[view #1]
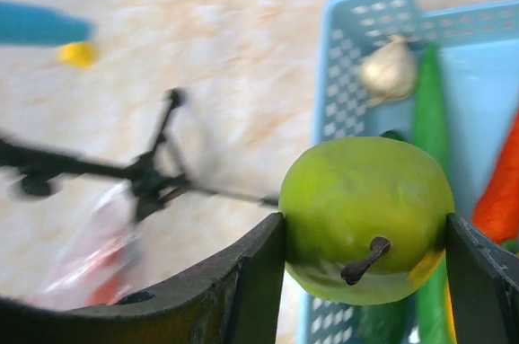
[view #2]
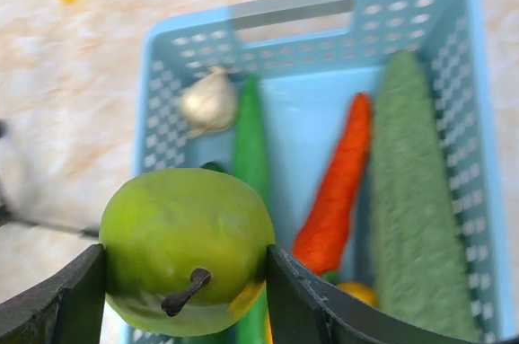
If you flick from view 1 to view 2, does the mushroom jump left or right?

Left

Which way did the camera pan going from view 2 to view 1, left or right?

Left

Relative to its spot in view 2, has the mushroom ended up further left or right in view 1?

Right

